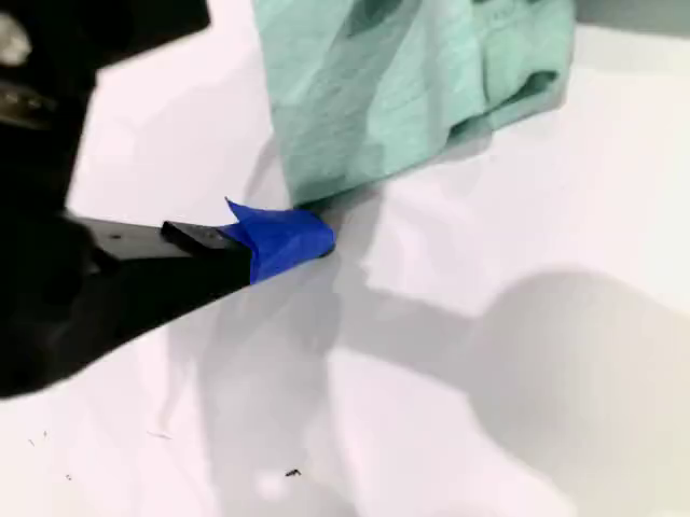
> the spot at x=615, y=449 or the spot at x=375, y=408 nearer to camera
spot at x=615, y=449
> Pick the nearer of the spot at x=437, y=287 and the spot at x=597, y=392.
spot at x=597, y=392
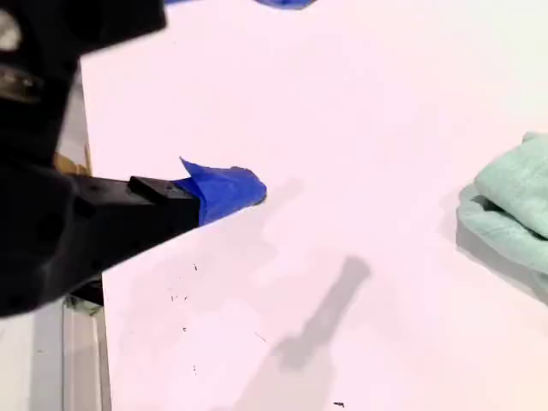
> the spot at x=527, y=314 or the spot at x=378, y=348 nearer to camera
spot at x=527, y=314
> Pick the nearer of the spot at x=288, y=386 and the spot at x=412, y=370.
spot at x=412, y=370
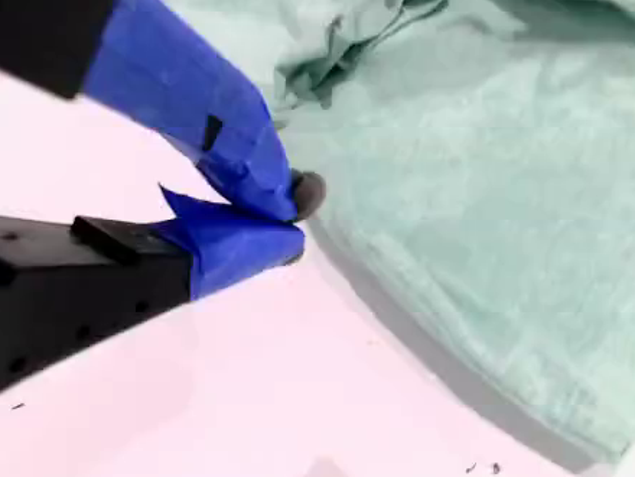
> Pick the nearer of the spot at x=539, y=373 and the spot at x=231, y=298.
spot at x=539, y=373
